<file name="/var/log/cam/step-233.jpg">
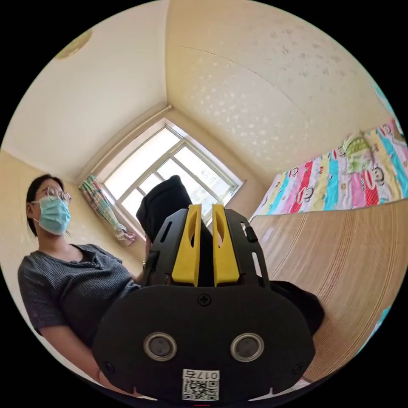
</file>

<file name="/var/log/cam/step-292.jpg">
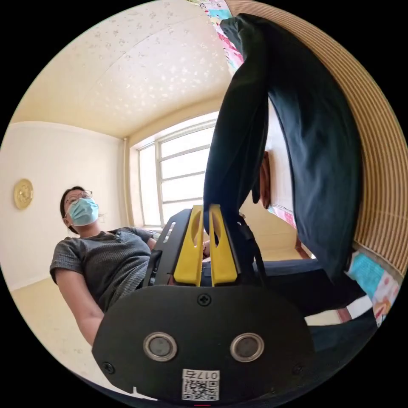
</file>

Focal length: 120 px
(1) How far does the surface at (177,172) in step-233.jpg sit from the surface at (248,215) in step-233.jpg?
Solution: 1.64 meters
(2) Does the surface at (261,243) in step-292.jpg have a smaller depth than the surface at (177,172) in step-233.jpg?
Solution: yes
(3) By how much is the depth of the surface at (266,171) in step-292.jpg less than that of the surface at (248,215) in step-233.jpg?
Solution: 1.48 meters
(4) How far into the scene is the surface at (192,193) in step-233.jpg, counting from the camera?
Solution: 2.33 meters
